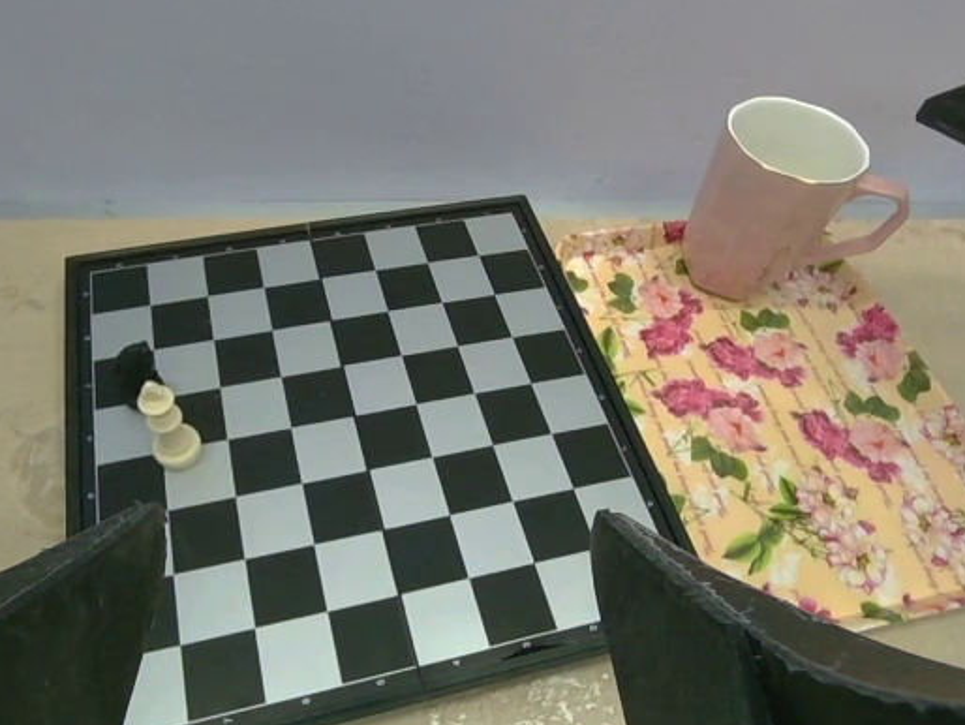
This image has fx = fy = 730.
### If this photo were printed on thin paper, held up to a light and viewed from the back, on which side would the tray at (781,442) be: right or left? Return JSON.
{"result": "left"}

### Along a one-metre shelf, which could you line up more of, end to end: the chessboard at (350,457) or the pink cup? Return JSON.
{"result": "the pink cup"}

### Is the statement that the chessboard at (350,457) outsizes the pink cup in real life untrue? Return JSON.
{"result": "no"}

